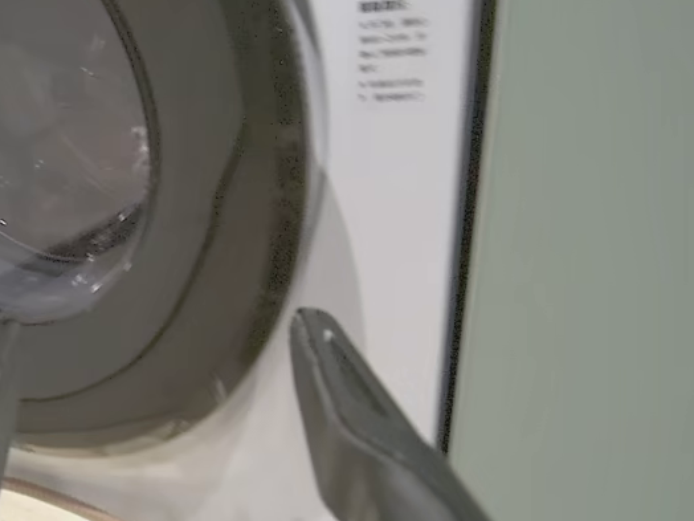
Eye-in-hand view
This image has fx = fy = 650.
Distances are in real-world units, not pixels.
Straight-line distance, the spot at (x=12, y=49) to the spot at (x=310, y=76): 18.8 cm.
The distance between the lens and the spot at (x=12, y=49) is 35.5 cm.
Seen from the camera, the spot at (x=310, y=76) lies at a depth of 32.2 cm.
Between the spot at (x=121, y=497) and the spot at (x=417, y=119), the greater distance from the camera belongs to the spot at (x=121, y=497).
